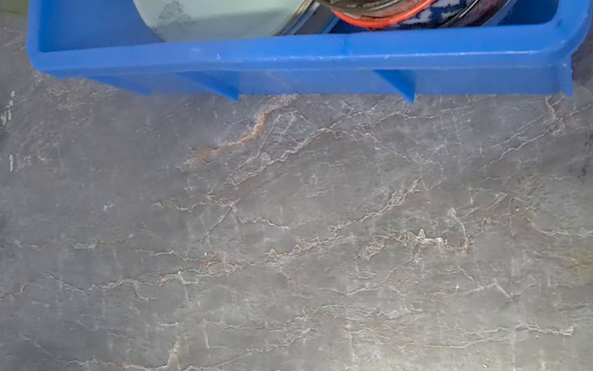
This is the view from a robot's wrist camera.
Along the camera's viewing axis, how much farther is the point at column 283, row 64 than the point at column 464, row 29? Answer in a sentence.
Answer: Along the optical axis, the point at column 283, row 64 is offset behind the point at column 464, row 29 by 6.3 cm.
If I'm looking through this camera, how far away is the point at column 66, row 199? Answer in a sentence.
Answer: The point at column 66, row 199 appears at a camera distance of 52.5 cm.
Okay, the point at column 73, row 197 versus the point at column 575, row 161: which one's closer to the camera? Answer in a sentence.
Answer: Between the point at column 575, row 161 and the point at column 73, row 197, the nearer to the camera turns out to be the point at column 575, row 161.
